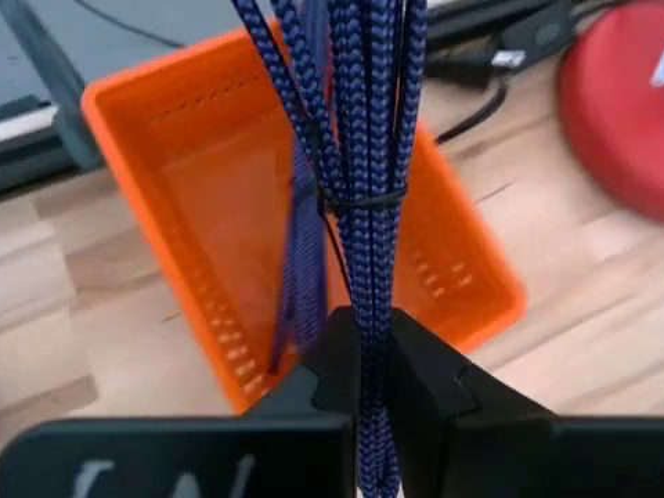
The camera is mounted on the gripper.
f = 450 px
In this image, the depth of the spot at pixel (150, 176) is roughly 0.196 metres.
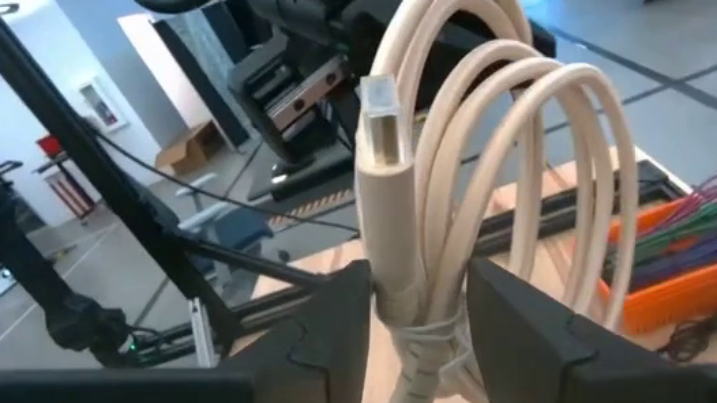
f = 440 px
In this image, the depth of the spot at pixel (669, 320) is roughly 0.441 metres.
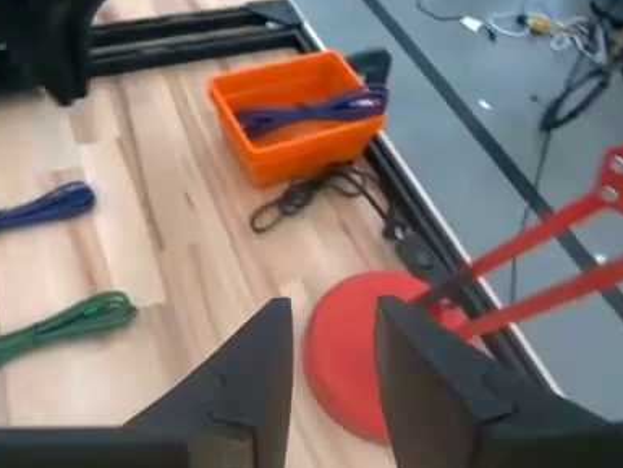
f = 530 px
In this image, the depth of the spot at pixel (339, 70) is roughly 0.577 metres.
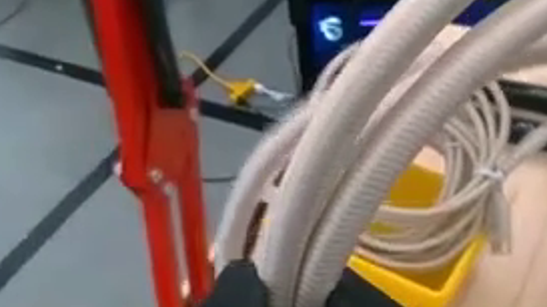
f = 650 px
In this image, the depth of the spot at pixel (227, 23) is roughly 2.574 metres.
